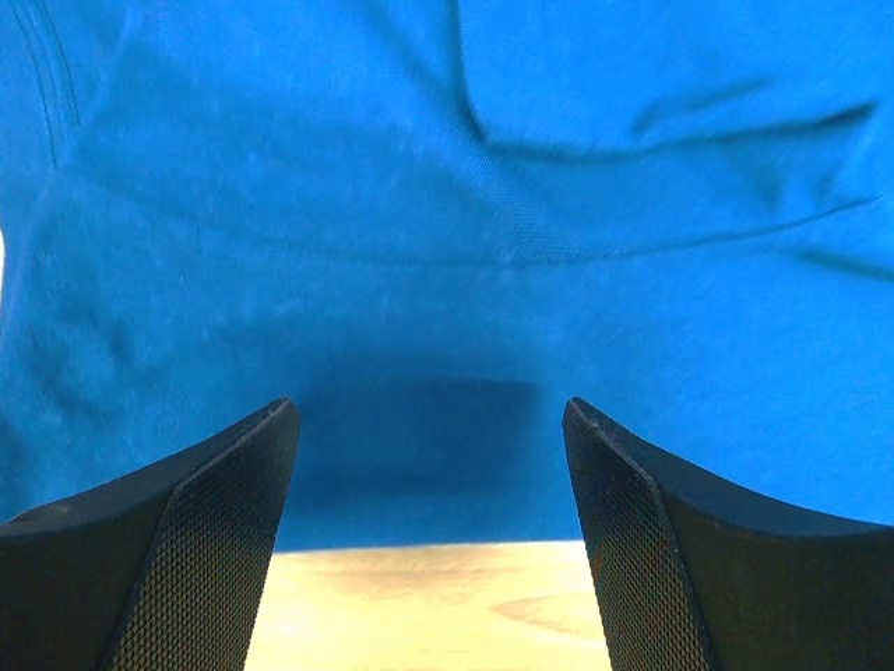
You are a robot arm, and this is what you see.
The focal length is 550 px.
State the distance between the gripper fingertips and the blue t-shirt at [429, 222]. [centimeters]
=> Distance is 5.1 centimetres.
